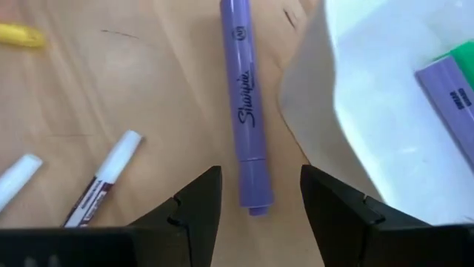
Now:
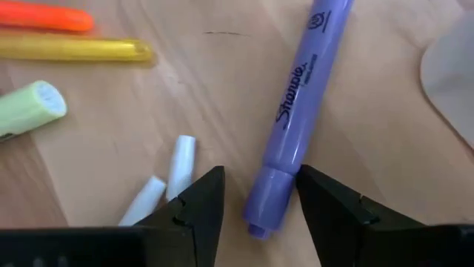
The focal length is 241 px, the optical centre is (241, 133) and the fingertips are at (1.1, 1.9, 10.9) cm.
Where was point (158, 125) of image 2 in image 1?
[43, 110]
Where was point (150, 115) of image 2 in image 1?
[38, 98]
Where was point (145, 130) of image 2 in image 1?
[31, 113]
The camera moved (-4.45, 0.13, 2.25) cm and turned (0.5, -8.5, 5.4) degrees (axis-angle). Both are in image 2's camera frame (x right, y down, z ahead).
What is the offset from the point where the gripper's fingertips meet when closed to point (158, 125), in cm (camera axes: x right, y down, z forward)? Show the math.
In image 1: (43, 110)
Lens distortion: small
Corrected for the turn = (43, 110) rotated by (-0.5, 8.5, -5.4) degrees = (96, 130)
Shift in x = 96 - 158 = -62 px
Pixels from centre = 96 - 241 = -145 px
Depth = (focal length * move right - pixels from centre * move ahead) / shift = (241 * (-4.45) - (-145) * 2.25) / (-62) = (-1072.45 - (-326.25)) / (-62) = -746.2 / (-62) = 12.0 cm
Right of the camera = (x - centre x) * depth / focal length = (158 - 241) * 12.0 / 241 = -4.1 cm
Down from the camera = (y - centre y) * depth / focal length = (125 - 133) * 12.0 / 241 = -0.4 cm
Offset = (right, down, depth) - fingertips = (-4.1, -0.4, 12.0) - (1.1, 1.9, 10.9) = (-5.2, -2.3, 1.1) cm
Would closing now pinch that exact spot? no
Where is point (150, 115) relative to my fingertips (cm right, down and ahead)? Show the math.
In image 1: (38, 98)
Lens distortion: small
Corrected for the turn = (38, 98) rotated by (-0.5, 8.5, -5.4) degrees = (91, 119)
Shift in x = 91 - 150 = -59 px
Pixels from centre = 91 - 241 = -150 px
Depth = (focal length * move right - pixels from centre * move ahead) / shift = (241 * (-4.45) - (-150) * 2.25) / (-59) = (-1072.45 - (-337.5)) / (-59) = -734.95 / (-59) = 12.5 cm
Right of the camera = (x - centre x) * depth / focal length = (150 - 241) * 12.5 / 241 = -4.7 cm
Down from the camera = (y - centre y) * depth / focal length = (115 - 133) * 12.5 / 241 = -0.9 cm
Offset = (right, down, depth) - fingertips = (-4.7, -0.9, 12.5) - (1.1, 1.9, 10.9) = (-5.8, -2.8, 1.6) cm
Would closing now pinch that exact spot? no
